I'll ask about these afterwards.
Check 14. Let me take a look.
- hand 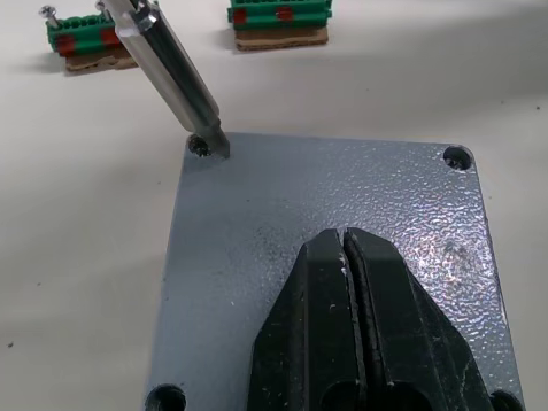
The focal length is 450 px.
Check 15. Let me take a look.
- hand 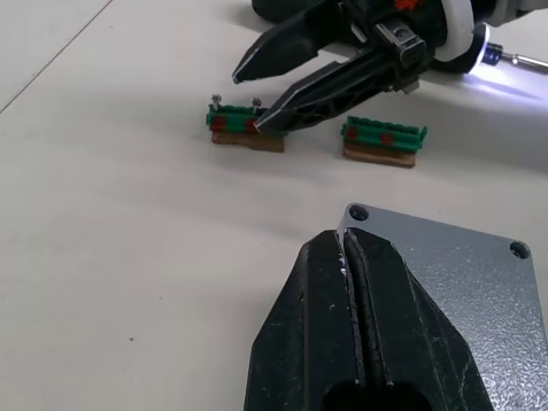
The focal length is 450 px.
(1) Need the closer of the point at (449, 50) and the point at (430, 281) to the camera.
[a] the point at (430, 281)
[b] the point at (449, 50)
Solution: [a] the point at (430, 281)
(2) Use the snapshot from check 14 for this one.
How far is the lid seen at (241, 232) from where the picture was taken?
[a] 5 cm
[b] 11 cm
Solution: [b] 11 cm
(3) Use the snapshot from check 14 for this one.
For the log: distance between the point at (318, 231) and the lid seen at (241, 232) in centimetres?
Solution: 2 cm
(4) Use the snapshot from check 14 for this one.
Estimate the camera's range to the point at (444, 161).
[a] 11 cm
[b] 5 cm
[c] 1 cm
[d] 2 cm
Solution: [a] 11 cm
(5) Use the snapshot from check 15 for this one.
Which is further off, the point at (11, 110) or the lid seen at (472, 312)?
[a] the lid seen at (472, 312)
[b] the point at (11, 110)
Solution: [b] the point at (11, 110)
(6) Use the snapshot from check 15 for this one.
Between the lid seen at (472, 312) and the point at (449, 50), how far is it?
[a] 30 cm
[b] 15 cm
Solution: [b] 15 cm
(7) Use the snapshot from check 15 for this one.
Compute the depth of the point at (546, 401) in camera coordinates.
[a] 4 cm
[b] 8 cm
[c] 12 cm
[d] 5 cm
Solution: [c] 12 cm
